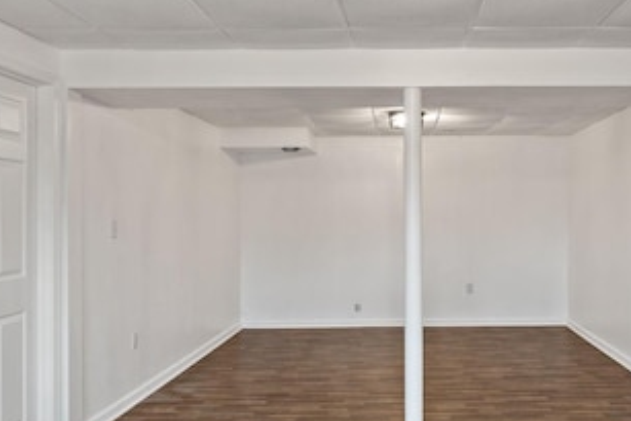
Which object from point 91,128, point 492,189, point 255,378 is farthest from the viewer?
point 492,189

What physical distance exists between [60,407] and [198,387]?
1611 mm

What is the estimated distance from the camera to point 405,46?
3833 mm

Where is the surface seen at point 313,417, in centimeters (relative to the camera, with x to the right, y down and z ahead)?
(0, 145, 455)

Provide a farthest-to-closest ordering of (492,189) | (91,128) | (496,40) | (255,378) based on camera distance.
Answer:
(492,189) → (255,378) → (91,128) → (496,40)

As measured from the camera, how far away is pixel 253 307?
8389 mm

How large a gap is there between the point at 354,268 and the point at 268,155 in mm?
1780

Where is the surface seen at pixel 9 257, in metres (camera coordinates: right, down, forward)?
(-1.60, 0.26, 3.76)

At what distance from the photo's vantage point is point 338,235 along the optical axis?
8.31m

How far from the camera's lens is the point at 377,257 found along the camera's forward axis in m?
8.23

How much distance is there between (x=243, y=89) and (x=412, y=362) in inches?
76.7

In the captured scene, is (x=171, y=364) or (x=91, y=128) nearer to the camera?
(x=91, y=128)

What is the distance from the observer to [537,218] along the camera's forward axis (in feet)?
26.1

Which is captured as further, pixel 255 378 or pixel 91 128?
pixel 255 378

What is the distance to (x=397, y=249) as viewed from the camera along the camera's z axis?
8.15 m

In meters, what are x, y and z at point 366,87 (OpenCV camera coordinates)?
(0.32, -0.75, 3.97)

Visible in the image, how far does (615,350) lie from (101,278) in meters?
4.56

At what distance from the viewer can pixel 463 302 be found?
805cm

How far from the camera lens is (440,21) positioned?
3306 mm

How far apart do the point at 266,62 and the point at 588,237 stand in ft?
14.9

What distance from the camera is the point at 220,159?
7.55 metres

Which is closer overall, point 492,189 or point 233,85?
point 233,85

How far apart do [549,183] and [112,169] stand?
540cm
